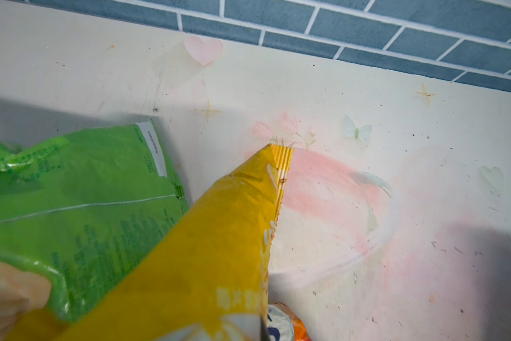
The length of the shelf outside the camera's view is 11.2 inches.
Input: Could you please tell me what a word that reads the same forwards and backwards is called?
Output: A palindrome
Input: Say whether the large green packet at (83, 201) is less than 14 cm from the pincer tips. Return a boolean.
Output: True
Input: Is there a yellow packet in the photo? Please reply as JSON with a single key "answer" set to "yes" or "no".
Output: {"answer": "yes"}
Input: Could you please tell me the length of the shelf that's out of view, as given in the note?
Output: 11.2 inches
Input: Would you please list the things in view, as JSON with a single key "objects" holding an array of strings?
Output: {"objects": ["green packet", "yellow packet", "partly hidden orange, white and blue item", "white surface with pink marks", "heart decorations", "butterfly decoration", "blue tiled pattern with white lines"]}
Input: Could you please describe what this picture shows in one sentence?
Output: A green packet and a yellow packet are seen close up over a white surface with faded pink marks and small heart, butterfly and star decorations, next to a blue tiled pattern with white lines.
